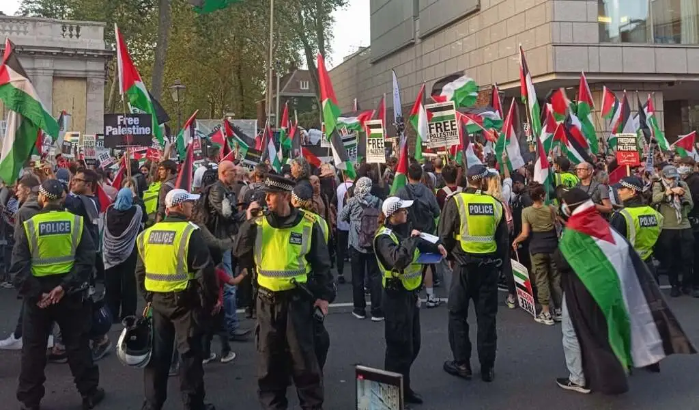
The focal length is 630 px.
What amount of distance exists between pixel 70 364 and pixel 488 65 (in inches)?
939

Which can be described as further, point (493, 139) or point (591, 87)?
point (591, 87)

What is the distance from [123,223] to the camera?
6.98m

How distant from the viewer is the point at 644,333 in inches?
197

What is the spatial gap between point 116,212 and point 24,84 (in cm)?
193

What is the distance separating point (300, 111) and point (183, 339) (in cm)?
7116

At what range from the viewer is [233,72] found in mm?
45906

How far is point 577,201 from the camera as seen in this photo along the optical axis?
17.5 feet

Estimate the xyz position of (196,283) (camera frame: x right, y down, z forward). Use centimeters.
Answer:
(-119, 61, 485)

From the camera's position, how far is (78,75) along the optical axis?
3234 cm

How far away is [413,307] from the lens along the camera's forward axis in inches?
211

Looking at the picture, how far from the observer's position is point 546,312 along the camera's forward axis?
7.92 metres

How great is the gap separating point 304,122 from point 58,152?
4188 centimetres

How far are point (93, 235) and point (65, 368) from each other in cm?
200

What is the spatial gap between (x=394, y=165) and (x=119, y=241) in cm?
644

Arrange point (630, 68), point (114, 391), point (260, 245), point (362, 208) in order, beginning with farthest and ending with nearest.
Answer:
point (630, 68), point (362, 208), point (114, 391), point (260, 245)

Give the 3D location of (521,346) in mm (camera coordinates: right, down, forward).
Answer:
(1906, 1565, 6941)

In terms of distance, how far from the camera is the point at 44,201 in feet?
17.3

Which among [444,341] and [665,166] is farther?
[665,166]

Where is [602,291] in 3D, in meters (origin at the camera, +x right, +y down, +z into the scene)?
(2.06, 0.70, 5.09)

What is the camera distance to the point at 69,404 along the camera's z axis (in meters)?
5.40

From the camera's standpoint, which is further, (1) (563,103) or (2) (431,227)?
(1) (563,103)

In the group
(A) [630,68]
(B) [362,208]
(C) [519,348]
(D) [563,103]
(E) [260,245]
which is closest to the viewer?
(E) [260,245]
